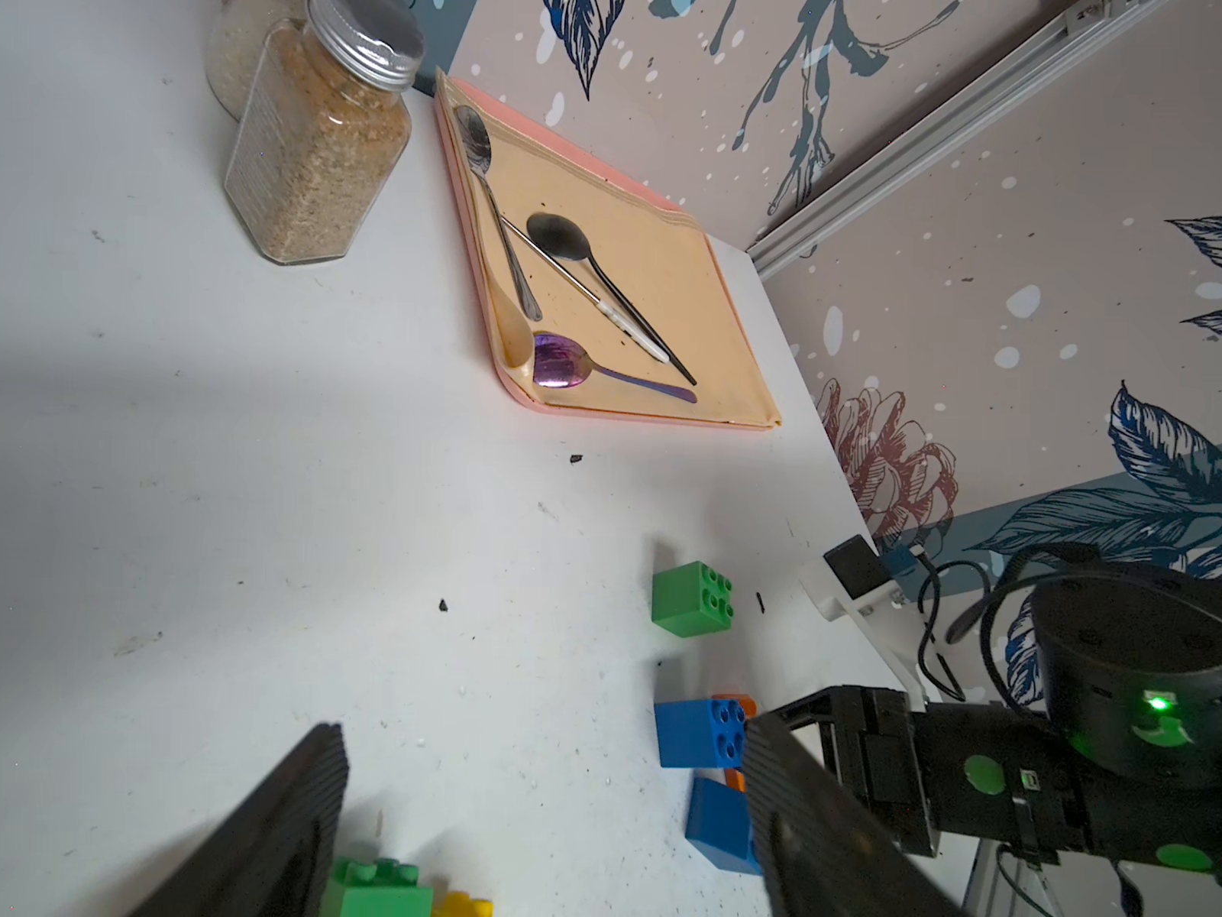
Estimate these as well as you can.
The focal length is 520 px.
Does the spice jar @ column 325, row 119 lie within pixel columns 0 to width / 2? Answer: yes
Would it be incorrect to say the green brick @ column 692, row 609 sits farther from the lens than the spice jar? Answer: no
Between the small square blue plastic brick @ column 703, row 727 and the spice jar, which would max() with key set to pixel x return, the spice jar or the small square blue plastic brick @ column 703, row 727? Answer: the small square blue plastic brick
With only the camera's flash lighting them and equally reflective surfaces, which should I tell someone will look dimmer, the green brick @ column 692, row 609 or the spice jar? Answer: the green brick
